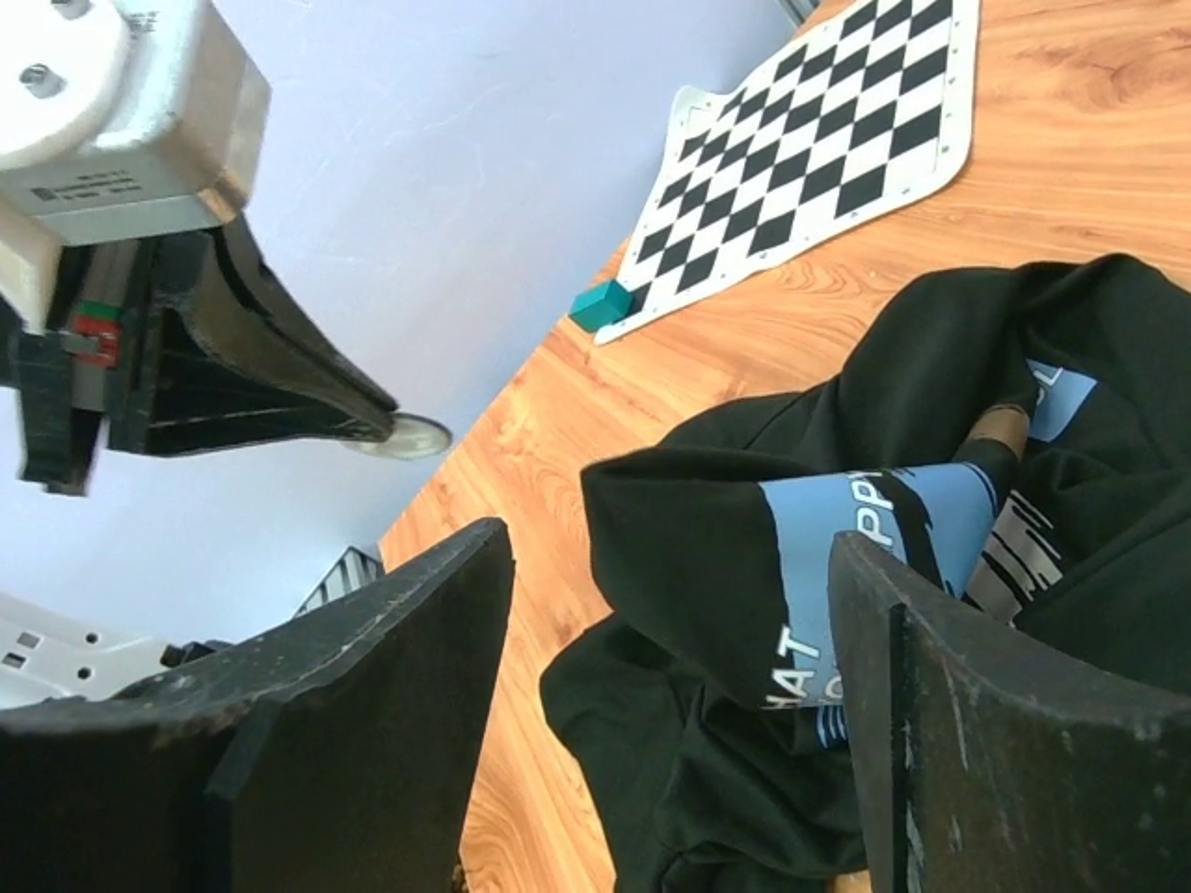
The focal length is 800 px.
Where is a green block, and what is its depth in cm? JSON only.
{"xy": [600, 307], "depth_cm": 67.1}
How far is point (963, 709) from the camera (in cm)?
7.1
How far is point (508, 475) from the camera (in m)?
0.648
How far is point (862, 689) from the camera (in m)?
0.113
